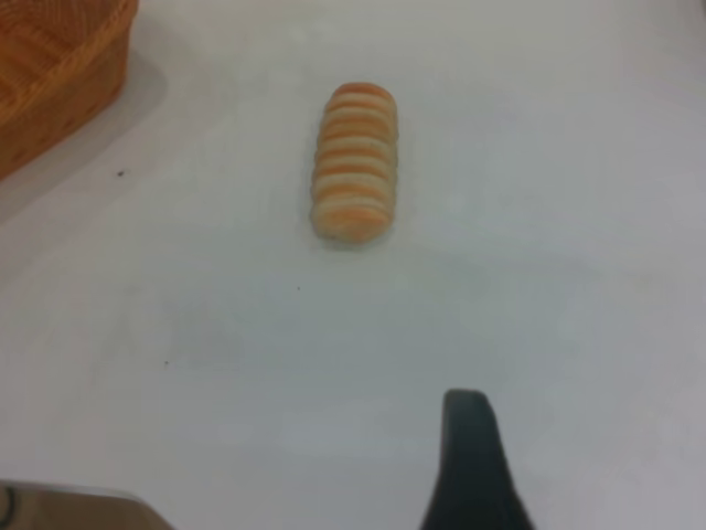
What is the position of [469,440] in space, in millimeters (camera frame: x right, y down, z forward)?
(19, 26, 105)

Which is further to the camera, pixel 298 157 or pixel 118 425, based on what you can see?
pixel 298 157

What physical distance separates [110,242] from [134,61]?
0.19 m

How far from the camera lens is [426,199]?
0.53 m

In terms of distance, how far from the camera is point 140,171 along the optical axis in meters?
0.54

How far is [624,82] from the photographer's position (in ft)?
1.96

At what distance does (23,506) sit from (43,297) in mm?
142

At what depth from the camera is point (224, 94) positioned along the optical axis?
0.58 meters

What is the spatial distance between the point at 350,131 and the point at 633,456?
0.29 metres

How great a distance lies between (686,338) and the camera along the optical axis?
0.47 meters

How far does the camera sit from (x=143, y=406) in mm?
438

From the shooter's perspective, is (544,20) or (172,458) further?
(544,20)

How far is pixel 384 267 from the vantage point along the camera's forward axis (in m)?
0.49

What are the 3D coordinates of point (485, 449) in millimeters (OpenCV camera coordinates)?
(21, 27, 103)

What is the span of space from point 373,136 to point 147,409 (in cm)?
25.1

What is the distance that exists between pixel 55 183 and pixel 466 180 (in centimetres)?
32.2

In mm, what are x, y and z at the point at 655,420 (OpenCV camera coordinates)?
(199, 96, 437)

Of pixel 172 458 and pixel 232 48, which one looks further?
pixel 232 48

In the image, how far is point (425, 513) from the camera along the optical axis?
0.41 metres

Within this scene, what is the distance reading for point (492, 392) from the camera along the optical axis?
1.463 feet

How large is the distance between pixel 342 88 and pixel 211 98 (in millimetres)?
123
